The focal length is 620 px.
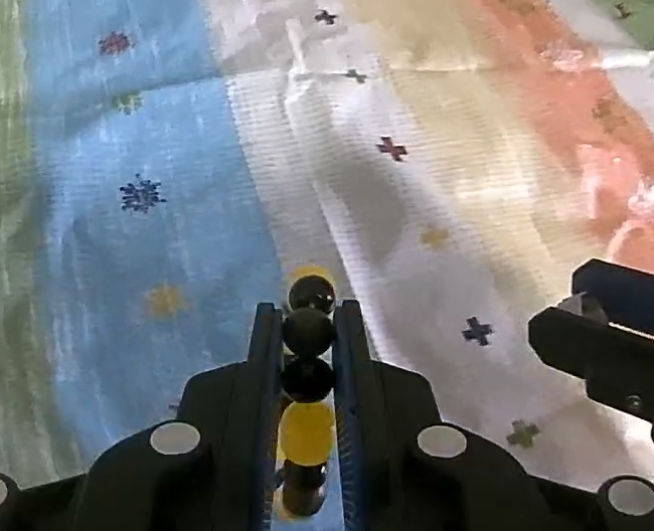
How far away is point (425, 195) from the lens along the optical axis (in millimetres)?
335

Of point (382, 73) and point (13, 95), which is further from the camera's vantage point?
point (382, 73)

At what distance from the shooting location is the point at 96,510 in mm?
67

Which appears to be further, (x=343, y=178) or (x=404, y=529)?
(x=343, y=178)

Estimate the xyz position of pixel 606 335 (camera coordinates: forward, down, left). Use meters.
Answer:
(0.144, 0.019, -0.070)

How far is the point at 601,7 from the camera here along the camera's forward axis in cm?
50.2

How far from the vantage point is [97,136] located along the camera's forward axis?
30.9cm

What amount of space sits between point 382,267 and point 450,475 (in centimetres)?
23.6

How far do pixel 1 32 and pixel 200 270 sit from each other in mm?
207

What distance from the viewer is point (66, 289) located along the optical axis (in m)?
0.270

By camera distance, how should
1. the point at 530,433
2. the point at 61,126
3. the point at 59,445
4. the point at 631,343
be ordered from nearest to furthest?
the point at 631,343
the point at 59,445
the point at 530,433
the point at 61,126

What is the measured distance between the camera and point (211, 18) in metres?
0.370

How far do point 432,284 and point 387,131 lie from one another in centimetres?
9.8

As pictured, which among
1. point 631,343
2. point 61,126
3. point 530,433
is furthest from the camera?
point 61,126

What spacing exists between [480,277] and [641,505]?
25.4 cm

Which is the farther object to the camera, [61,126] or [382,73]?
[382,73]

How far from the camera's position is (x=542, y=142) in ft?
1.252

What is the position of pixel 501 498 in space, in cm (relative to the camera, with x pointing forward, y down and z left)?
(7.2, 3.0, -2.2)

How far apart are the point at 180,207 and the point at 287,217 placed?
0.178 feet

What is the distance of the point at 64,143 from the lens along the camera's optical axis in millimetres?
303

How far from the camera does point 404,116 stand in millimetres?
360

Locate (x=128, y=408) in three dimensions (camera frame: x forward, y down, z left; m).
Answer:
(0.251, 0.063, 0.084)

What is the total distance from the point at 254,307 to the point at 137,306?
0.054 metres
